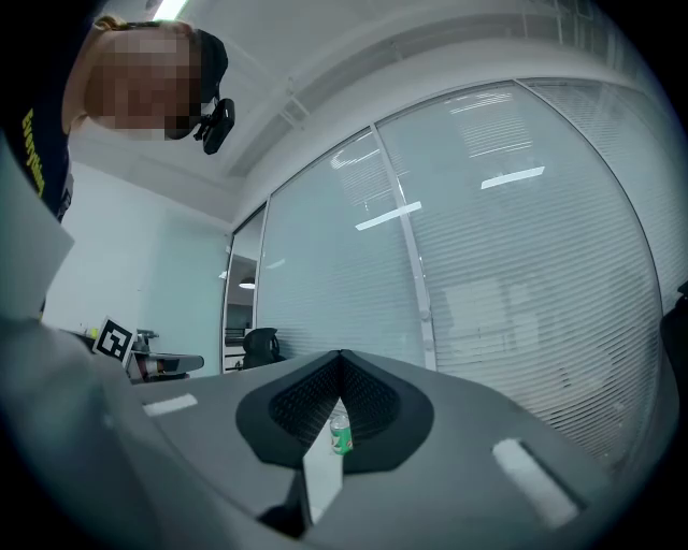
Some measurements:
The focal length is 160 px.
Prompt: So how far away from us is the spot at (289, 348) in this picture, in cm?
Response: In camera coordinates, the spot at (289, 348) has a depth of 84.0 cm.

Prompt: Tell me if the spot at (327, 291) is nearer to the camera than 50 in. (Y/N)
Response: Y

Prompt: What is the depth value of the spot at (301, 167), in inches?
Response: Seen from the camera, the spot at (301, 167) lies at a depth of 47.0 in.

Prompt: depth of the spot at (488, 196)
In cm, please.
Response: The spot at (488, 196) lies at roughly 44.8 cm from the camera.

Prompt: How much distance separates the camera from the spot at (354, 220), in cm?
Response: The spot at (354, 220) appears at a camera distance of 77.7 cm.

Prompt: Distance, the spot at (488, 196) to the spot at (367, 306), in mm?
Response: Straight-line distance, the spot at (488, 196) to the spot at (367, 306): 640 mm.

